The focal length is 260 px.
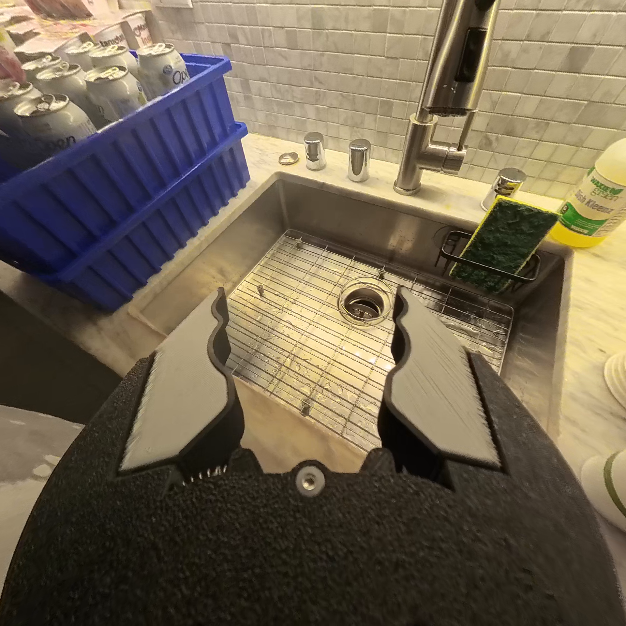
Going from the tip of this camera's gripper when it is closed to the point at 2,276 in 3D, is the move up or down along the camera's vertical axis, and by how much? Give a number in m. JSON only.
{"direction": "up", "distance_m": 0.051}

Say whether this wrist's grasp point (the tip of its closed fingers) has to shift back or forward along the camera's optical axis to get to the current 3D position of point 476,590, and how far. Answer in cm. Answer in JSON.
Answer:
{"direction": "back", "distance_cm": 11.3}

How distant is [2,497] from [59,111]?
37.1cm

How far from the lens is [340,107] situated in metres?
0.537

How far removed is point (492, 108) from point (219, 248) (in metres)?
0.532

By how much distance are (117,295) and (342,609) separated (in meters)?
0.474

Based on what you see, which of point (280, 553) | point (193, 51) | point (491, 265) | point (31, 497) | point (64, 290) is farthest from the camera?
point (193, 51)

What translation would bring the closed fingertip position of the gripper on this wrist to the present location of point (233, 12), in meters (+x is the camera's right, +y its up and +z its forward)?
(-0.152, 0.561, 0.351)

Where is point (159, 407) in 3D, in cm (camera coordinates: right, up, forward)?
(-4.1, -2.5, 7.0)

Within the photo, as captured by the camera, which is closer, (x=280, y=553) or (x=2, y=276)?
(x=280, y=553)

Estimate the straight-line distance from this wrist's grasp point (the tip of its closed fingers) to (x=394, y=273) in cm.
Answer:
52.1

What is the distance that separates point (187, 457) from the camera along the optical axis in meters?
0.060

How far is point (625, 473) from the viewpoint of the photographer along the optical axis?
215 mm

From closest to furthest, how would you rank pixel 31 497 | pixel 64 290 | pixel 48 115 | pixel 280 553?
pixel 280 553 → pixel 31 497 → pixel 48 115 → pixel 64 290

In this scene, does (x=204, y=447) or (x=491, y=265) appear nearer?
(x=204, y=447)

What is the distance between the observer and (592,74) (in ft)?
1.155

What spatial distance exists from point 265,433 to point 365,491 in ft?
0.912

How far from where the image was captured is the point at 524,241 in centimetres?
42.3

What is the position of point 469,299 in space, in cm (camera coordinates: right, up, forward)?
(33.6, 3.0, 56.5)

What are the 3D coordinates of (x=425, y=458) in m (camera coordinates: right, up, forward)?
(0.027, -0.035, 0.063)

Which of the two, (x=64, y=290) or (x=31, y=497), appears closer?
(x=31, y=497)

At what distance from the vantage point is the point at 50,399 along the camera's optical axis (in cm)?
125.9

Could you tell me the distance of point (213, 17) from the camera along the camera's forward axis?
52.6 cm

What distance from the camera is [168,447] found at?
2.41 inches

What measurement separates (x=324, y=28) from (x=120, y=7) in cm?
52.6

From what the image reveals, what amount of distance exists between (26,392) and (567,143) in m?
2.114

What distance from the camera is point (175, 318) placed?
505mm
